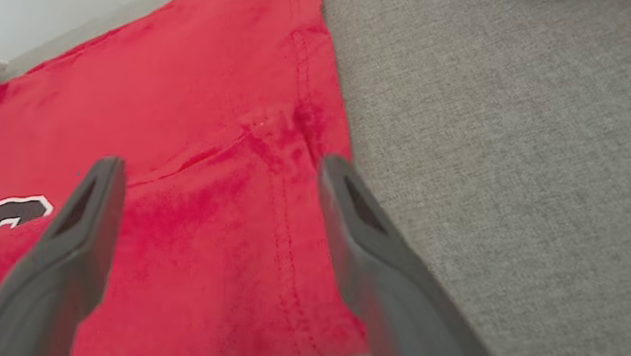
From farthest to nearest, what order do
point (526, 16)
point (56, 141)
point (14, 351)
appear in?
point (56, 141) > point (526, 16) > point (14, 351)

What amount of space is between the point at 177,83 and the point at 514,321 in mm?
183

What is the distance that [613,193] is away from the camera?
144mm

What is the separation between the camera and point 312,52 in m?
0.203

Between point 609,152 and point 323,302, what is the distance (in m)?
0.092

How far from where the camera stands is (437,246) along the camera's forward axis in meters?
0.149

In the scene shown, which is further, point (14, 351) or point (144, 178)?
point (144, 178)

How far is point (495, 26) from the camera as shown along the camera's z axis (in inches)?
7.46

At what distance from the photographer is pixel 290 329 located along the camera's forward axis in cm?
14.4

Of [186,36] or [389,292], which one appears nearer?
[389,292]

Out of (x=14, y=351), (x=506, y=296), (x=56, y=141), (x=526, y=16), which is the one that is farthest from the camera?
(x=56, y=141)

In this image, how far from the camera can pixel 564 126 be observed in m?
0.159

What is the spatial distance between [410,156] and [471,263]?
0.136 ft

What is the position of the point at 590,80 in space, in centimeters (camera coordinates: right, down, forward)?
(8.6, -3.1, 16.5)

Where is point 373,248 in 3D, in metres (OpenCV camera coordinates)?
(0.009, 0.012, 0.085)

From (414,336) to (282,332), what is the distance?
8.0 cm

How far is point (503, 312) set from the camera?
0.135 meters

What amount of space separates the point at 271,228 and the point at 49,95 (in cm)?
21.1

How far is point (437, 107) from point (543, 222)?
5.3cm

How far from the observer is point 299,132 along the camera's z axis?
176 mm

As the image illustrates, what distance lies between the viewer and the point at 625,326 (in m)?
0.127

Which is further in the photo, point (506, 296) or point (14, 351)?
point (506, 296)

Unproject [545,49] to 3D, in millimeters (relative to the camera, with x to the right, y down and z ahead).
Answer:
(77, -44, 177)
